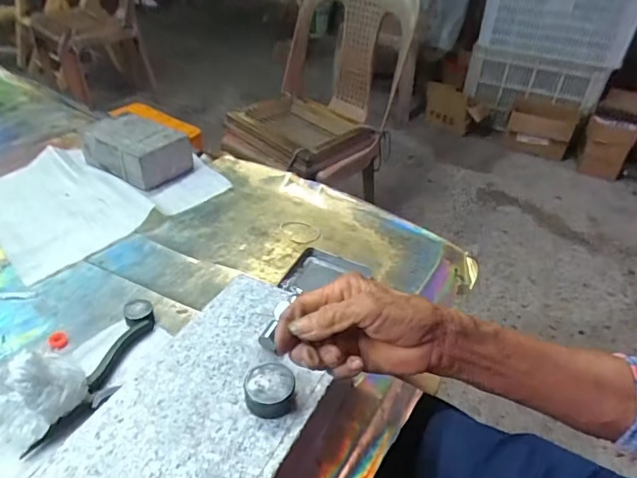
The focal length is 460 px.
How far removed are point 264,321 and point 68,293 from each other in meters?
0.294

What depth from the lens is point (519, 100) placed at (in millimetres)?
2073

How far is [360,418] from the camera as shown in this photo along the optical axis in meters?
0.452

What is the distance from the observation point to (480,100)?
7.025 feet

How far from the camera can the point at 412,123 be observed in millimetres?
2355

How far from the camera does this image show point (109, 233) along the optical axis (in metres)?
0.657

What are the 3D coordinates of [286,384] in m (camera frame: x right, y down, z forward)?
(-0.024, 0.112, 0.350)

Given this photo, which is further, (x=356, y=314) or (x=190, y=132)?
(x=190, y=132)

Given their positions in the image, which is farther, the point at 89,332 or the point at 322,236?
the point at 322,236

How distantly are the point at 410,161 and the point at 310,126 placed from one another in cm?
68.7

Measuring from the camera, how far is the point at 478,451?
0.474 m

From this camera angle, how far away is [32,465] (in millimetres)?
390

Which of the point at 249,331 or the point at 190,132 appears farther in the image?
the point at 190,132

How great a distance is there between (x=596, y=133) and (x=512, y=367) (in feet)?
6.189

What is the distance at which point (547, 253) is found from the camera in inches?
59.13

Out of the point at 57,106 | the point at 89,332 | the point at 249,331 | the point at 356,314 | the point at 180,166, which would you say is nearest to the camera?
the point at 356,314

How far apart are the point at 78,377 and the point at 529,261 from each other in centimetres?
137.5

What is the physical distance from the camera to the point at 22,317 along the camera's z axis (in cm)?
52.5

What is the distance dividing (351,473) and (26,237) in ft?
1.780

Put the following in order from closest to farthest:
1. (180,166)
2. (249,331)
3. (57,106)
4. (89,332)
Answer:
(249,331) → (89,332) → (180,166) → (57,106)

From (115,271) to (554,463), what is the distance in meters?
0.543

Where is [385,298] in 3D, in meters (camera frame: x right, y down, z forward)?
(0.046, 0.041, 0.312)

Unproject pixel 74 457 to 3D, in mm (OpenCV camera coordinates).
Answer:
(-169, 151, 317)
